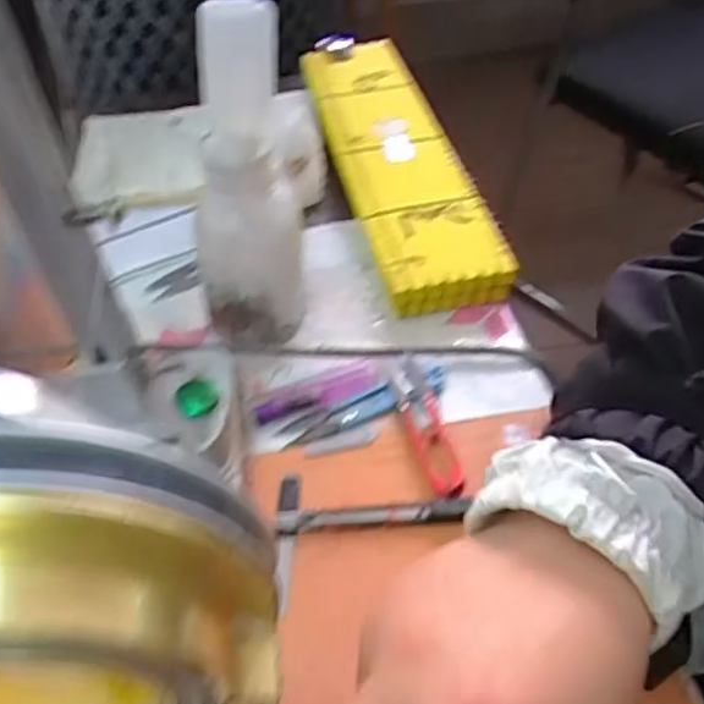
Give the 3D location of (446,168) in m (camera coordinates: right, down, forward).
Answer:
(0.067, -0.129, 0.531)

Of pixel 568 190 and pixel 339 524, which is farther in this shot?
pixel 568 190

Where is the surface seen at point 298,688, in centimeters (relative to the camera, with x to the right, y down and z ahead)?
(-2.4, 14.8, 28.7)

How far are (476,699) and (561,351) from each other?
1.212m

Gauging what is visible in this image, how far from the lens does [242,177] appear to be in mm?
382

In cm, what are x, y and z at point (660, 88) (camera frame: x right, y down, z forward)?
(45.4, -38.0, 112.1)

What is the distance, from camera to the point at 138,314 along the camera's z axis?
18.67 inches

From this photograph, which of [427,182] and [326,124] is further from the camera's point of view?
[326,124]

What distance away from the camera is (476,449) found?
37.9cm

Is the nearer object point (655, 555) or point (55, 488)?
point (55, 488)

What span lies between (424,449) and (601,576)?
0.170m

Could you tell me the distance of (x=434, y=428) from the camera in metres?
0.390

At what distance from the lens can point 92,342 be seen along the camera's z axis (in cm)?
35.0

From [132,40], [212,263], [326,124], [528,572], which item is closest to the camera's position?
[528,572]

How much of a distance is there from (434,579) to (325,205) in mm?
383

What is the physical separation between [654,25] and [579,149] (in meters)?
0.371

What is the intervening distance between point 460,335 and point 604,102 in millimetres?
832

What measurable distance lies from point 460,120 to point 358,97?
3.826 ft

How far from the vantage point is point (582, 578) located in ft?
0.686

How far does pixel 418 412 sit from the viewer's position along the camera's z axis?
0.402 meters

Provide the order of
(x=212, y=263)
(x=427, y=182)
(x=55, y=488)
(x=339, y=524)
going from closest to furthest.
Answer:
(x=55, y=488) → (x=339, y=524) → (x=212, y=263) → (x=427, y=182)

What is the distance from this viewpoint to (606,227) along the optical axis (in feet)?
5.134

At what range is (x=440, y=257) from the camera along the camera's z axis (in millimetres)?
464
